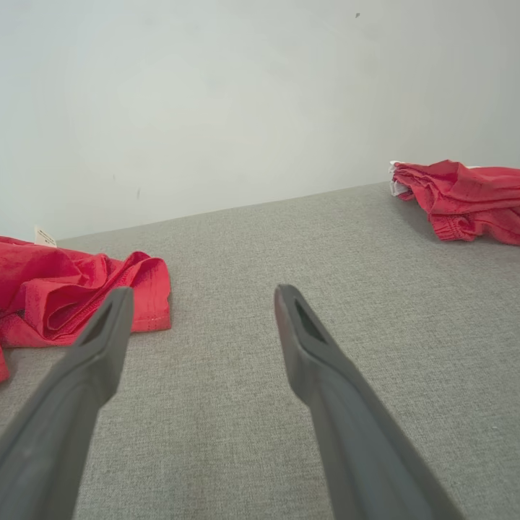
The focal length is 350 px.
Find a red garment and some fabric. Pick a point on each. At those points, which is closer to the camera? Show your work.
Red garment: pixel (513, 204), depth ≈ 26.9 cm
Fabric: pixel (506, 340), depth ≈ 21.5 cm
Comparison: 21.5 < 26.9
Closer: fabric
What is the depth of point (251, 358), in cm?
23.5
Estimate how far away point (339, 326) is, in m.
0.246
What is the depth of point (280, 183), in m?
0.619
